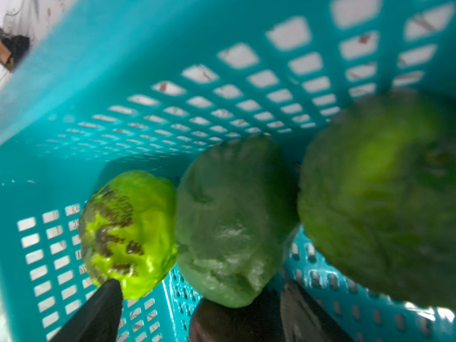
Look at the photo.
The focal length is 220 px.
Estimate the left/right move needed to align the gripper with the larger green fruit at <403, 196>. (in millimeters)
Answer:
46 millimeters right
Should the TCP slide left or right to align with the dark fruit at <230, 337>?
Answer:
right
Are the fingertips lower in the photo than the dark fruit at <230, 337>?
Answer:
no
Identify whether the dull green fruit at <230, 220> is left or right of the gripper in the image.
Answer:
right
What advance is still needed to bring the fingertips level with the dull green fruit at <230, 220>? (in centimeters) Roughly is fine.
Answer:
1 centimeter
